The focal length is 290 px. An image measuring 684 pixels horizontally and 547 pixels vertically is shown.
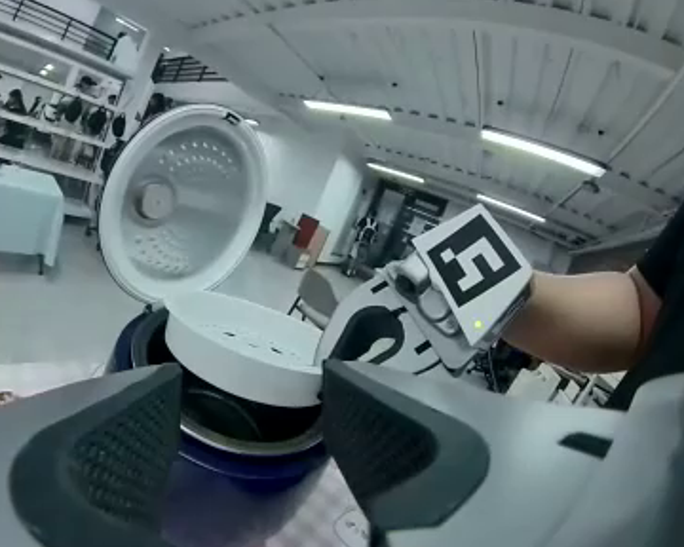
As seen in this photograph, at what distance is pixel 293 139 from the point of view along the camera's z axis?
15.254 ft

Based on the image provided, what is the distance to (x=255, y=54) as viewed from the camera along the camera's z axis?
292.0cm

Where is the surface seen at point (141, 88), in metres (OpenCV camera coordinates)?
(-2.291, -2.235, 2.423)

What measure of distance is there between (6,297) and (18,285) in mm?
169

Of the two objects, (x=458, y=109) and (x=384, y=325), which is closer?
(x=384, y=325)

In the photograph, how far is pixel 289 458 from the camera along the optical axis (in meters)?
0.24

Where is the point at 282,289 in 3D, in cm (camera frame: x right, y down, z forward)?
(-78.4, 22.8, 383.8)

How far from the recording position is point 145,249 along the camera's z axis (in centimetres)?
28.3

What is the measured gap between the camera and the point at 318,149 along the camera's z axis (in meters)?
4.70

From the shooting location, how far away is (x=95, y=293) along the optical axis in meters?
1.61

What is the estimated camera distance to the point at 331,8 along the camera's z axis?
72.48 inches

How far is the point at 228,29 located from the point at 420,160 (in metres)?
3.92

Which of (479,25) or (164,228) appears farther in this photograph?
(479,25)

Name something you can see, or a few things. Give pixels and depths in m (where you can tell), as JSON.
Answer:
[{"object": "cooker", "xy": [209, 464], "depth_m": 0.192}, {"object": "tray", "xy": [238, 350]}]

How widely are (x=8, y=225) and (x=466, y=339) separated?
2249 mm

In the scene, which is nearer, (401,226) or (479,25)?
(479,25)

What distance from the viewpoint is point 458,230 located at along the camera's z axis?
0.23 meters

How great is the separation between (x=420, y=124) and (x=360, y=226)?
2.05 m
